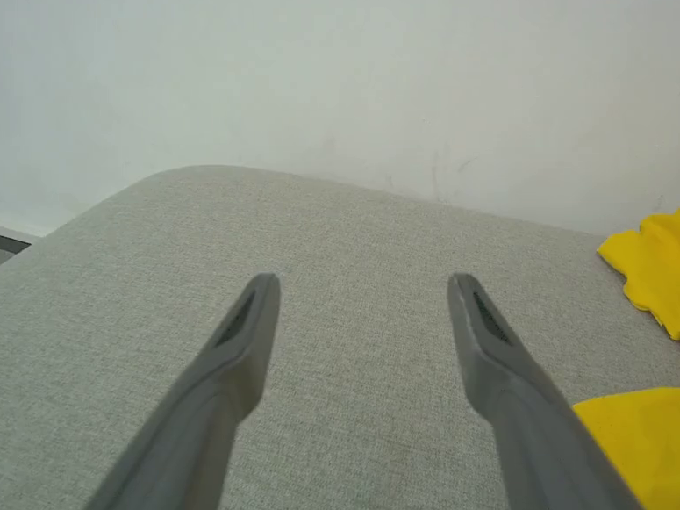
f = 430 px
The distance from the camera to point column 44, row 148 exceeds that to point column 620, row 371 by 50.1 centimetres.
In this photo, of point column 168, row 42 and point column 530, row 126, the more distant one is point column 168, row 42.
The nearer to the camera, of point column 491, row 32 and point column 347, row 320, is point column 347, row 320.
Along the camera's viewing axis, point column 29, row 433 is 20.7 centimetres out.
The straight-line distance between point column 620, row 371 and point column 347, row 320 is 15.4 centimetres.
